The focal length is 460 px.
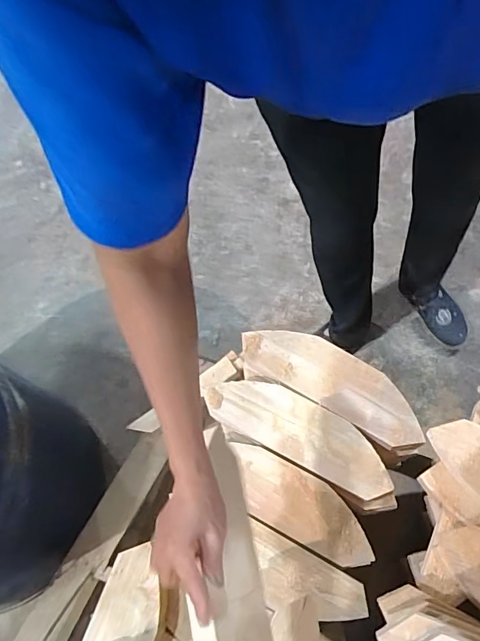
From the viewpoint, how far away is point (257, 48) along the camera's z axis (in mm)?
250

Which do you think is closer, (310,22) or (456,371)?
(310,22)

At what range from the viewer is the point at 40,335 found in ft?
4.36

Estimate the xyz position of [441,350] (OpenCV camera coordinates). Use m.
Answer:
(0.497, 0.073, 1.076)

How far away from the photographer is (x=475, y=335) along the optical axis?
1077 mm

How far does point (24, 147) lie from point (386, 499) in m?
1.52

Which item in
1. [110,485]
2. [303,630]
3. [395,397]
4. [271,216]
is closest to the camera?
[303,630]

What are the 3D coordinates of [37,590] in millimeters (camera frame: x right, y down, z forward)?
(-421, 565, 937)

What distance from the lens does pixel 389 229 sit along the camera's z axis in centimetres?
129.2

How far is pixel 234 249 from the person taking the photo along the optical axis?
1308mm

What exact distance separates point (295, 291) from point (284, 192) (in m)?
0.30

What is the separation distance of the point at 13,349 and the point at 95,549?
59.0cm

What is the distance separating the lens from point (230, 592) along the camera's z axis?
1.491 ft

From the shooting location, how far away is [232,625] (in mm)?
435

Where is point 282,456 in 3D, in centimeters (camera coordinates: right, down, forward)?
(6.3, 20.5, 66.0)

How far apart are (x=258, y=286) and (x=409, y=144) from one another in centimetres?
54.1

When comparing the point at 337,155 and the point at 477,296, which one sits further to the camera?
the point at 477,296

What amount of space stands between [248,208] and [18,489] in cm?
89.3

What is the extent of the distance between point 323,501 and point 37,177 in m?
1.36

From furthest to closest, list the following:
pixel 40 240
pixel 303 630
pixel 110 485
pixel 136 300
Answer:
pixel 40 240 → pixel 110 485 → pixel 303 630 → pixel 136 300

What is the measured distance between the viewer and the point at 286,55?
0.846 ft

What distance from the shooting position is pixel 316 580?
57.1 centimetres
